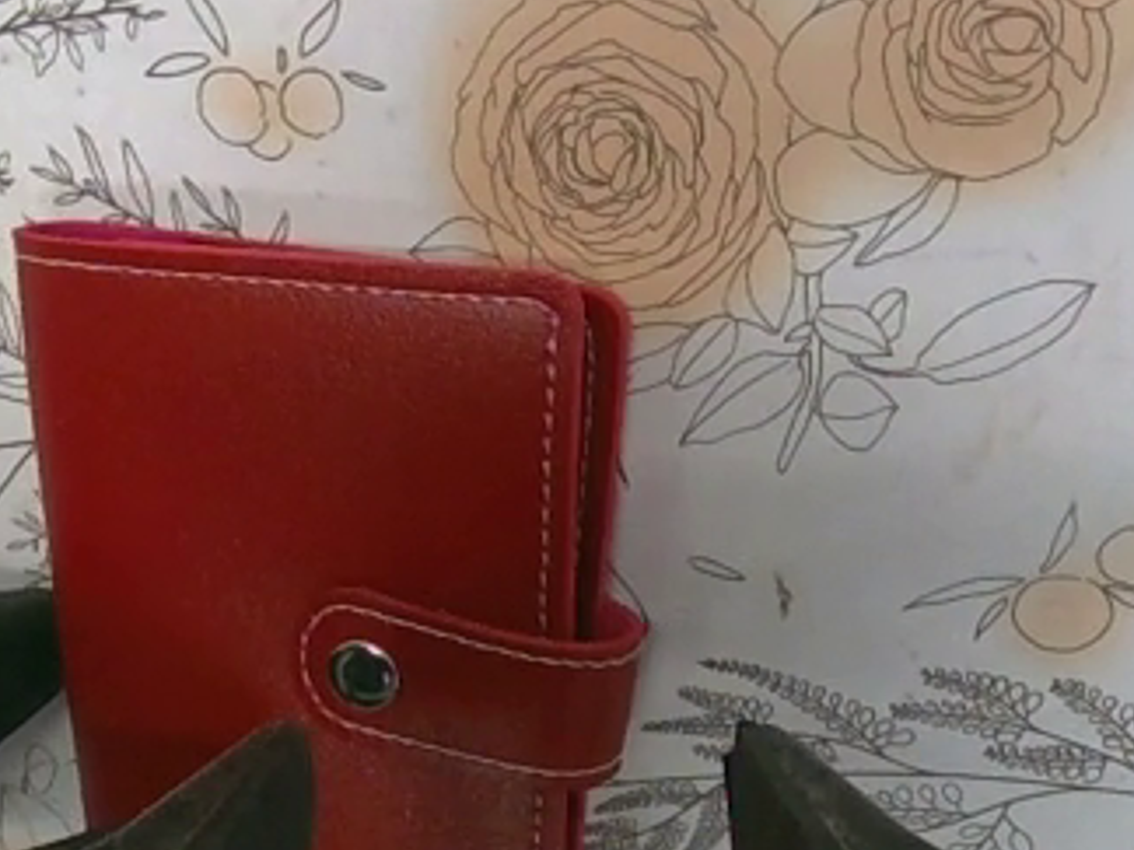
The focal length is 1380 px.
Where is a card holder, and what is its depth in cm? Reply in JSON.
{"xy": [330, 470], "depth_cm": 16.9}
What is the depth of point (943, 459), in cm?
16.4
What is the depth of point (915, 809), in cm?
18.5
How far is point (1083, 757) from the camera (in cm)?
17.6
